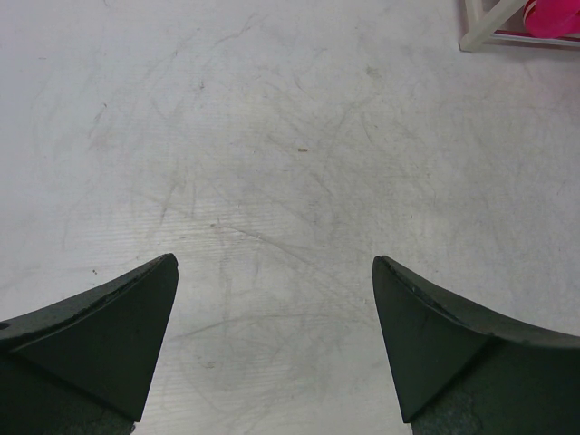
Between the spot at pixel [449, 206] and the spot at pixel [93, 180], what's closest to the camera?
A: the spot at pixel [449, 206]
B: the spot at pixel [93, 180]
B
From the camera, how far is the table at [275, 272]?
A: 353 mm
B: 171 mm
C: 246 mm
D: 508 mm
A
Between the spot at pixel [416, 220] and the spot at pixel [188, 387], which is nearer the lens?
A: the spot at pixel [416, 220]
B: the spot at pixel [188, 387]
B
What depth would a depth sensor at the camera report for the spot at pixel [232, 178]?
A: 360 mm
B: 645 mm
A
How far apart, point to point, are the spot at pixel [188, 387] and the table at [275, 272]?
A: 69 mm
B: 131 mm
B
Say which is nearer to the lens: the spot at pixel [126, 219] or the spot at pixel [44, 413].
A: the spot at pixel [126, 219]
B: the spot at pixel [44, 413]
B
